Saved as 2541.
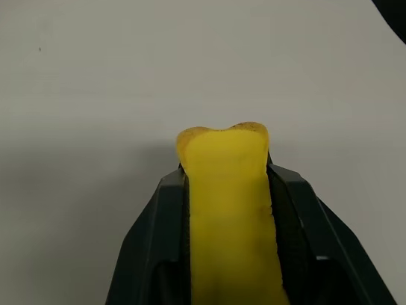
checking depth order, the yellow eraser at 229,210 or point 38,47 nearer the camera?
yellow eraser at 229,210
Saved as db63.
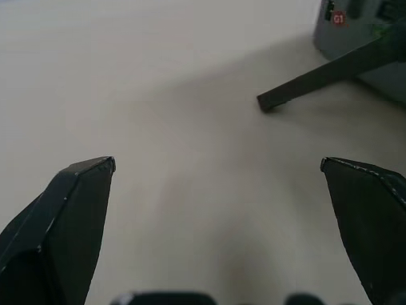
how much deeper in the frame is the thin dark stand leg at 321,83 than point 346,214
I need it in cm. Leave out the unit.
6.1
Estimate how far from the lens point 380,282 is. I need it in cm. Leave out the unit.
7.5
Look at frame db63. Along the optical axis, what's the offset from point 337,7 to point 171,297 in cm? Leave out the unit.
-12.3
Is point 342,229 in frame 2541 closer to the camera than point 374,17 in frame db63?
yep
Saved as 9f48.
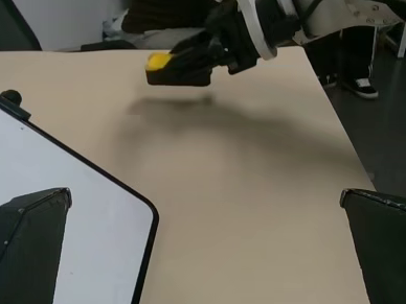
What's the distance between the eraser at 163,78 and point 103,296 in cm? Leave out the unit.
26.9
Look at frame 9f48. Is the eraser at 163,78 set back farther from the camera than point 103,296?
yep
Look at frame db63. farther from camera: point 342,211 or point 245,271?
point 245,271
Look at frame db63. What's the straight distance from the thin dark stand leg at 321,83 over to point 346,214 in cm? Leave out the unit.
8.1
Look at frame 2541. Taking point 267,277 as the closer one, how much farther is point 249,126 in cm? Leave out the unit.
2.5
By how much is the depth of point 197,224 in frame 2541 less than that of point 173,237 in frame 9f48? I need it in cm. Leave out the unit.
17.4
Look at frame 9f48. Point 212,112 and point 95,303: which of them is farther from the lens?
point 212,112
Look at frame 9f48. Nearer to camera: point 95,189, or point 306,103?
point 95,189
